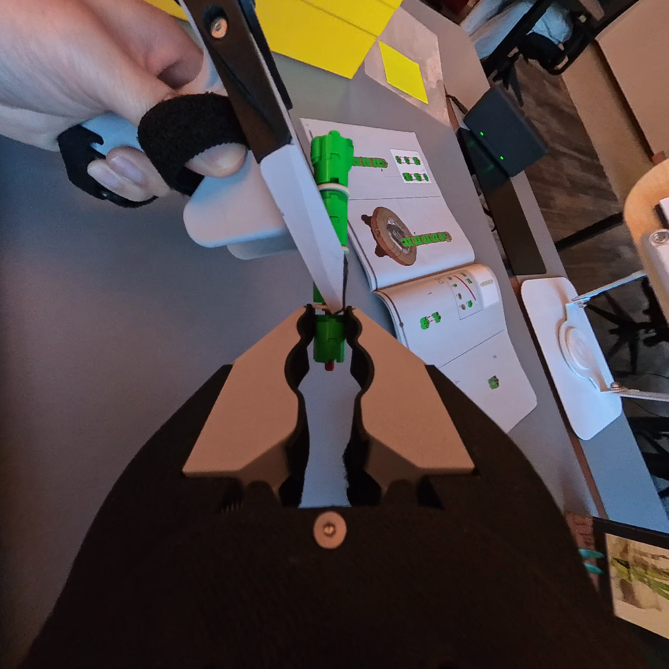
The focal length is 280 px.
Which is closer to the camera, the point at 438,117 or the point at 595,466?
the point at 595,466

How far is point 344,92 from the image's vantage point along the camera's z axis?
0.334 m

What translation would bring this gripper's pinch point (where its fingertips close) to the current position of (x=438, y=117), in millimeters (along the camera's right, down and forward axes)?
(156, -311, 266)

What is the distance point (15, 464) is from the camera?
13.8 cm

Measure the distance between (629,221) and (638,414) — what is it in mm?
2724

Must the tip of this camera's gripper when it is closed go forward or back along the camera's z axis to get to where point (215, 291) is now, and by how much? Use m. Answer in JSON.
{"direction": "forward", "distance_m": 0.051}

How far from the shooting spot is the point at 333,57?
312 mm

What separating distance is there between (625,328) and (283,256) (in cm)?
267.9

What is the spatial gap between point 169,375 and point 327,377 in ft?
0.364

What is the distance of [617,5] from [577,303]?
268.8 centimetres

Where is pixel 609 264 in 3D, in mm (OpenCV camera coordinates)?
(2567, -650, 2623)

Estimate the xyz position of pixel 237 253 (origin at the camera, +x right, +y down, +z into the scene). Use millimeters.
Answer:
(-54, -45, 156)

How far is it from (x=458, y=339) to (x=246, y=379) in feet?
0.875

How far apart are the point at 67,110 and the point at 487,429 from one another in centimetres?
18.9

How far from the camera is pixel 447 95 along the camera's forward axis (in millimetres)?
447

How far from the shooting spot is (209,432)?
0.238 ft

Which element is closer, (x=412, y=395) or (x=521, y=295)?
(x=412, y=395)

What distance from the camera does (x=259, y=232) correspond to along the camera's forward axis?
4.64 inches

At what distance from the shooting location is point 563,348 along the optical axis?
0.395 meters

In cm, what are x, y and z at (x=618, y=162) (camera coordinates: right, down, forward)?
(376.1, -227.4, 372.0)

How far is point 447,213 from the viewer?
1.187 ft

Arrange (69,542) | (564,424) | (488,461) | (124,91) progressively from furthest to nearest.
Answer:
(564,424)
(69,542)
(124,91)
(488,461)

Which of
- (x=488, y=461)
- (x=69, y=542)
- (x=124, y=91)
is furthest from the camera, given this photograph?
(x=69, y=542)

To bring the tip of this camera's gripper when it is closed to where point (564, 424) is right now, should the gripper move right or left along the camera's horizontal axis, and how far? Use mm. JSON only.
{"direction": "right", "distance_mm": 299}

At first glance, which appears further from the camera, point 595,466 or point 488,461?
point 595,466

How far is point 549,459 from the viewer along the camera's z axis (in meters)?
0.328

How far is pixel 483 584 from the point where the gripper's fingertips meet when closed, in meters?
0.124
